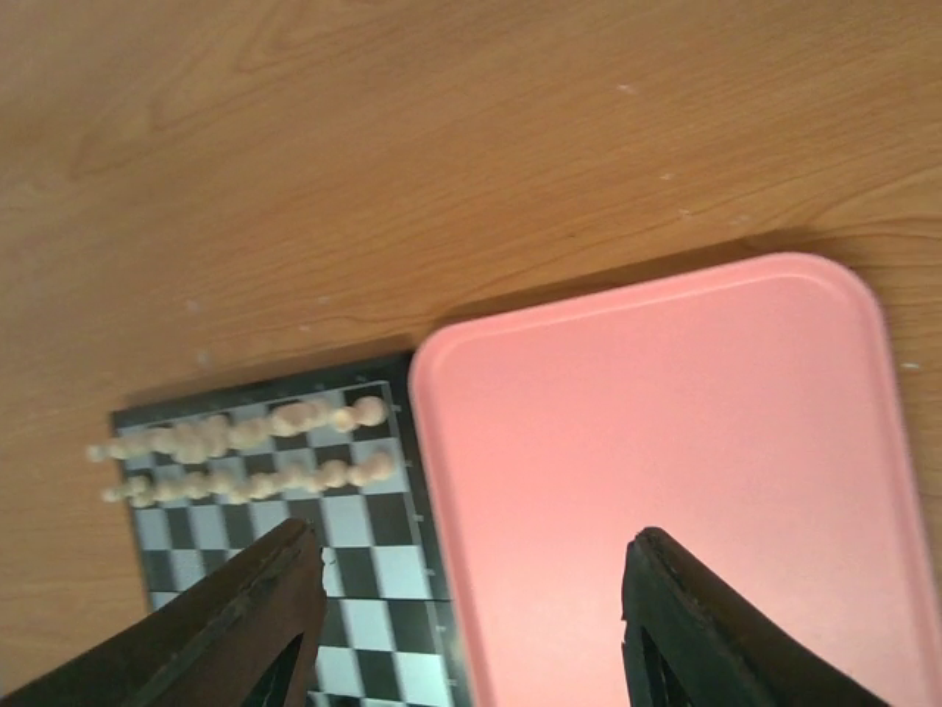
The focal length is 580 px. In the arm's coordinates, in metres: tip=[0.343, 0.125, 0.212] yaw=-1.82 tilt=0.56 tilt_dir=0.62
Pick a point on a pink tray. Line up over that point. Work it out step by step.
Pink tray: pixel (714, 405)
Spot straight below the gripper: (663, 387)
Offset right in the picture ≈ 0.023 m
Offset up in the picture ≈ -0.008 m
Picture right, in the arm's axes = (cos(yaw), sin(yaw)) = (cos(-1.82), sin(-1.82)) = (-0.247, -0.969)
Picture up, in the arm's axes = (-sin(yaw), cos(yaw)) = (0.969, -0.247)
Move = offset right × picture right + offset up × picture up = 0.023 × (-0.247, -0.969) + (-0.008) × (0.969, -0.247) = (-0.013, -0.020) m
New position = tip + move = (0.343, 0.125) + (-0.013, -0.020) = (0.330, 0.105) m
Distance to move = √((-0.013)² + (-0.020)²) = 0.024 m
Lined up to begin with (within 0.02 m)? 0.024 ≥ 0.02, so no
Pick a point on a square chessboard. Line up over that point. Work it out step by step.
Square chessboard: pixel (390, 641)
Spot straight below the gripper: (663, 387)
Offset right in the picture ≈ -0.147 m
Offset up in the picture ≈ -0.163 m
Picture right, in the arm's axes = (cos(yaw), sin(yaw)) = (cos(-1.82), sin(-1.82)) = (-0.247, -0.969)
Picture up, in the arm's axes = (-sin(yaw), cos(yaw)) = (0.969, -0.247)
Move = offset right × picture right + offset up × picture up = -0.147 × (-0.247, -0.969) + (-0.163) × (0.969, -0.247) = (-0.122, 0.183) m
New position = tip + move = (0.343, 0.125) + (-0.122, 0.183) = (0.221, 0.308) m
Distance to move = √((-0.122)² + 0.183²) = 0.220 m
Lined up to begin with (within 0.02 m)? 0.220 ≥ 0.02, so no
